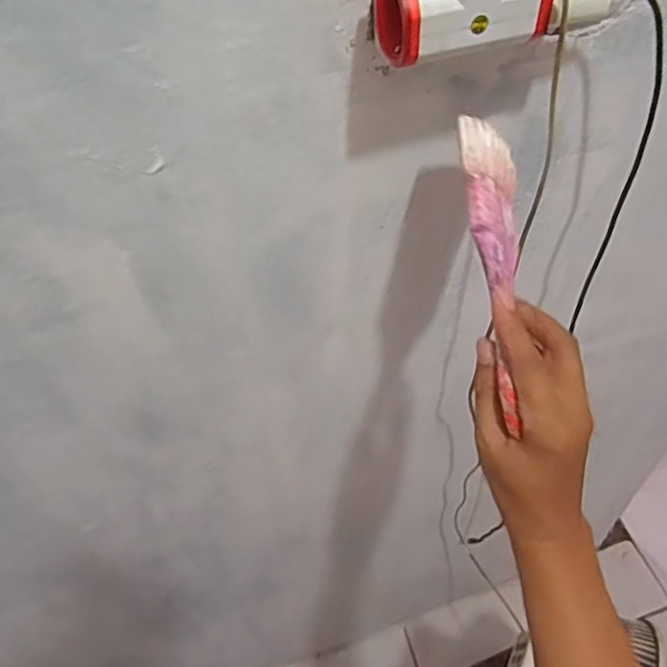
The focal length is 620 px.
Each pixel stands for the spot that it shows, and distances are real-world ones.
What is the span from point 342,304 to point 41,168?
0.264 meters

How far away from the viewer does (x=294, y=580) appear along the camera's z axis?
41.23 inches

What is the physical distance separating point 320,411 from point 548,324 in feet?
1.079

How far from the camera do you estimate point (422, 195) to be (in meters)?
0.486

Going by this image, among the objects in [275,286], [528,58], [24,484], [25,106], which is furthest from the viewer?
[24,484]

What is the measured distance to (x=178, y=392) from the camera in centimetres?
57.3

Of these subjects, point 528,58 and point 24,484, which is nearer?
point 528,58

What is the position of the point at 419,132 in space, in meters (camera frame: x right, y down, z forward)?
(0.065, -0.148, 0.442)

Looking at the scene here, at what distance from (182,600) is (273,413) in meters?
0.466

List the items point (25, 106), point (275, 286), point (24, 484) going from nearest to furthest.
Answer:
1. point (25, 106)
2. point (275, 286)
3. point (24, 484)

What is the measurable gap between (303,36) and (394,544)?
854 millimetres

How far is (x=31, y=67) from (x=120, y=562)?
2.061ft

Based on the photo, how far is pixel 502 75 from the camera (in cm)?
42.6

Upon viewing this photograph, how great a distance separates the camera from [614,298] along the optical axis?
2.300 ft

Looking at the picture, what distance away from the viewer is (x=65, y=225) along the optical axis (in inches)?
16.32

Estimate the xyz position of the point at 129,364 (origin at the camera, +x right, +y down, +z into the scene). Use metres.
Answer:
(-0.167, 0.024, 0.527)

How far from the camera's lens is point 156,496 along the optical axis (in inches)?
27.69

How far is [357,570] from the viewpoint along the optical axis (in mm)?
1073

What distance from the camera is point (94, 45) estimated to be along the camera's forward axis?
1.100 ft

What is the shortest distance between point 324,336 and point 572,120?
28.2cm

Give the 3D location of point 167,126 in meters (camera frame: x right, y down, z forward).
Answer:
(-0.100, -0.128, 0.381)

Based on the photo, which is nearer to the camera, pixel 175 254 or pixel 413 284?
pixel 175 254

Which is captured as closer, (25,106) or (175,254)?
(25,106)
